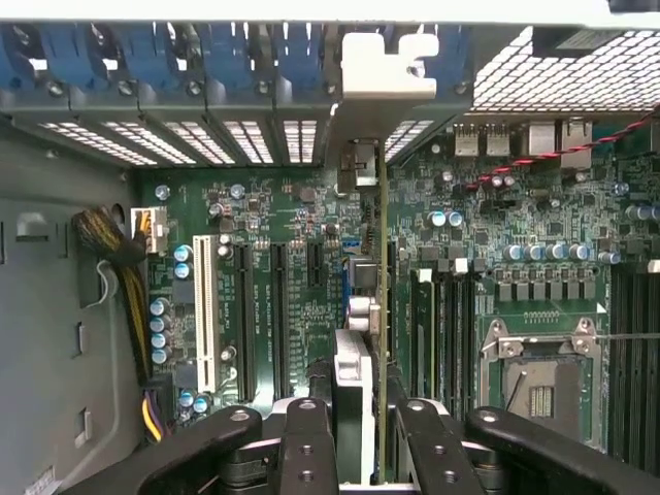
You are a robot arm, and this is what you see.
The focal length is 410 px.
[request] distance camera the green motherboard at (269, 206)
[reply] 23.3 cm
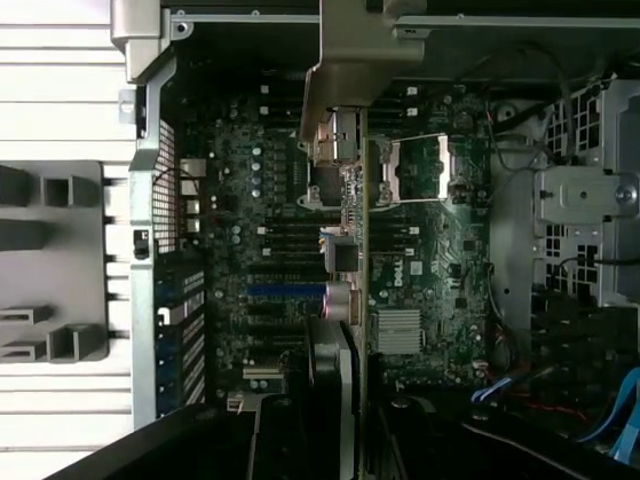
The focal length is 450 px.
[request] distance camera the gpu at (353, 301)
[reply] 14.2 cm
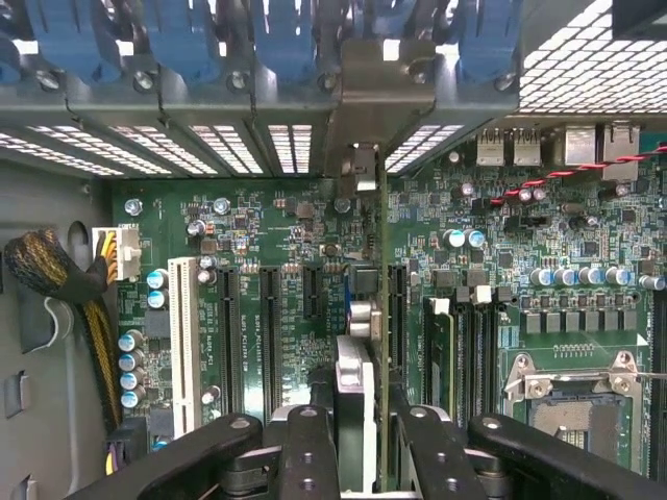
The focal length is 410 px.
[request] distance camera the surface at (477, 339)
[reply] 20.9 cm
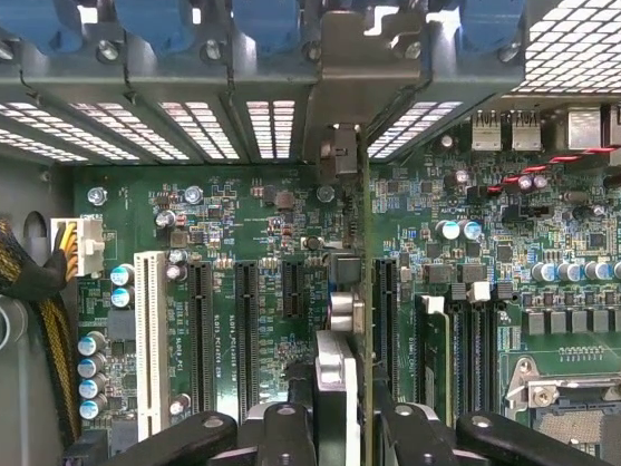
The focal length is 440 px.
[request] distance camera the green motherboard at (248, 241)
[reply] 19.7 cm
